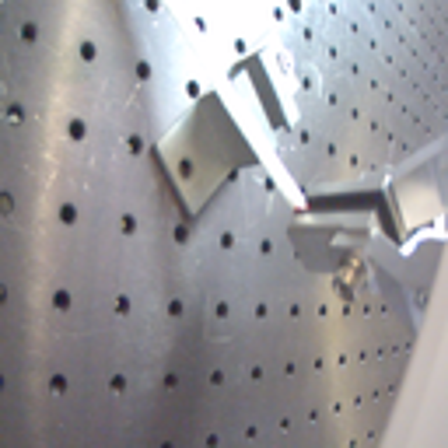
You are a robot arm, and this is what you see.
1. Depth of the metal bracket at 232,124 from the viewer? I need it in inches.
5.8 inches.
